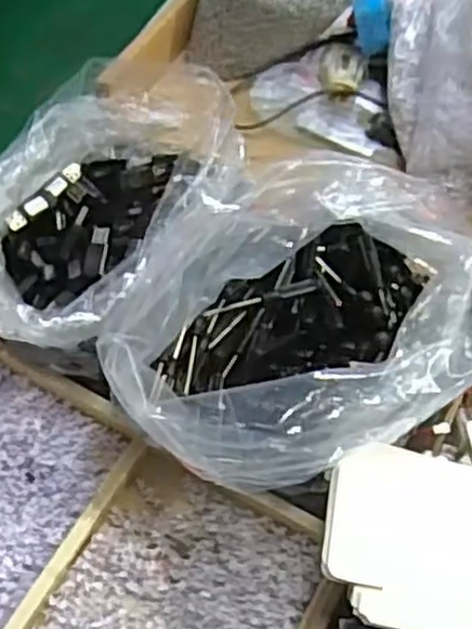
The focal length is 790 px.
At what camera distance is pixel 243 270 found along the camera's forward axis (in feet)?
1.551

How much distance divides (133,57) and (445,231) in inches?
15.20

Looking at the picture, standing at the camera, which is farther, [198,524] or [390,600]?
[198,524]

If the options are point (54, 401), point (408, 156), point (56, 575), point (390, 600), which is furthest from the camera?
point (408, 156)

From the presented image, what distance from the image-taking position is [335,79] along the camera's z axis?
748 mm

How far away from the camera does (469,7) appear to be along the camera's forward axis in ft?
2.241

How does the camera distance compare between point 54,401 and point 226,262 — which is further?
point 54,401

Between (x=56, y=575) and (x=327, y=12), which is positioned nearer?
(x=56, y=575)

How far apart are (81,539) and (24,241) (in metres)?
0.220

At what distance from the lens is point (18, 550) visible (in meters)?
0.495

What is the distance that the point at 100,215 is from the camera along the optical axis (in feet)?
1.974

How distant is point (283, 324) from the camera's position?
569 millimetres

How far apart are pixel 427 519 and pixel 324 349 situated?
0.143 metres

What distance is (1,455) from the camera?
52.2 centimetres

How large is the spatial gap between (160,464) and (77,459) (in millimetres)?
59

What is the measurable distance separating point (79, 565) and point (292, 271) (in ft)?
0.827

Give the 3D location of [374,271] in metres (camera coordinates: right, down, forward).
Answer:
(0.095, -0.029, 0.561)

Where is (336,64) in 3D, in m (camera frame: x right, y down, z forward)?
(0.091, -0.232, 0.769)

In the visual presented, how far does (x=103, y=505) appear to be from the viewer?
0.508 meters

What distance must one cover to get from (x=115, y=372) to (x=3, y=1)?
59.0 centimetres

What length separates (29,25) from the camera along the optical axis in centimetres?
86.3

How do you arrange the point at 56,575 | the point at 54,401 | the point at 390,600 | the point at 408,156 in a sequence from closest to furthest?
1. the point at 390,600
2. the point at 56,575
3. the point at 54,401
4. the point at 408,156

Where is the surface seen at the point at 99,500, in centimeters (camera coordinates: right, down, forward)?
(-9.1, 12.4, 50.9)
